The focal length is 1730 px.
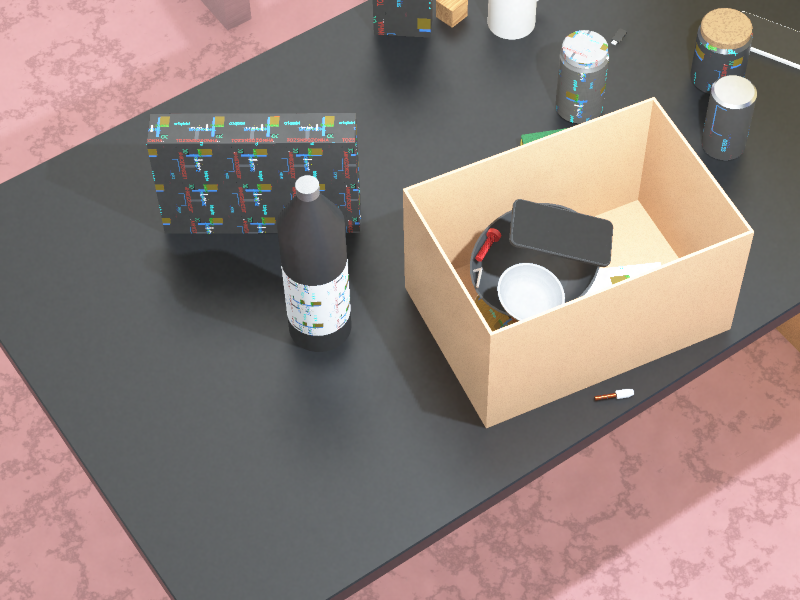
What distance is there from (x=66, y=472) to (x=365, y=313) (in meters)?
1.05

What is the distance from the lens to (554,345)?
2240mm

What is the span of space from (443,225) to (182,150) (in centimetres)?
37.3

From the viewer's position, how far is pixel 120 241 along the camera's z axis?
2.53m

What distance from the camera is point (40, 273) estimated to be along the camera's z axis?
8.183 ft

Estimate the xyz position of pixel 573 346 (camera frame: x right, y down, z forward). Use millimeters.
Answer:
(226, 61, 2264)

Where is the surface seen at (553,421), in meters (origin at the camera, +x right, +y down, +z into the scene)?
(0.207, 0.164, 2.336)

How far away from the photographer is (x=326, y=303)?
2.32 metres

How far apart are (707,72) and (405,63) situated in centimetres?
46.8

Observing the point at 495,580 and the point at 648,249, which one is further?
the point at 495,580

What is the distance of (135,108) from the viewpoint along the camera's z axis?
3.80 m

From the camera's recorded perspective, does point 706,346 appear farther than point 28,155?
No

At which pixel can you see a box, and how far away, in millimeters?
(250, 167), 2409 millimeters

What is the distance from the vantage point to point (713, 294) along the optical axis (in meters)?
2.32

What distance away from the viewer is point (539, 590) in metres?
3.11

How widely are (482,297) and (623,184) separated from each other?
0.33 metres

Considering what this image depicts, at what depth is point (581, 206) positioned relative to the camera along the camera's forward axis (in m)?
2.50

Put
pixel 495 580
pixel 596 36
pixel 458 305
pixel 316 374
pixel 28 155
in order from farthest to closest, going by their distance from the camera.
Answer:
pixel 28 155, pixel 495 580, pixel 596 36, pixel 316 374, pixel 458 305

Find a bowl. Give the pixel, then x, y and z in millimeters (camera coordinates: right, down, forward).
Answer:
(529, 290), at (171, -13, 2294)
